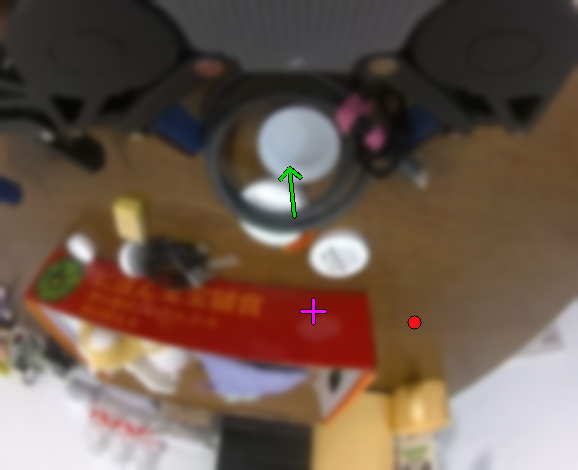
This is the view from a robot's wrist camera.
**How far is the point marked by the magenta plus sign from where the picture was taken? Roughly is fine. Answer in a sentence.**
The point marked by the magenta plus sign lies at roughly 9 inches from the camera.

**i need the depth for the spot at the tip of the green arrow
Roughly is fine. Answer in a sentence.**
The spot at the tip of the green arrow is at a depth of 6 inches.

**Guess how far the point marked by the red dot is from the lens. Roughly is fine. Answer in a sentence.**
The camera sees the point marked by the red dot at a depth of 11 inches.

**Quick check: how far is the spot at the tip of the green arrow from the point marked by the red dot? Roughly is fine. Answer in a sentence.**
The Euclidean distance from the spot at the tip of the green arrow to the point marked by the red dot measures 9 inches.

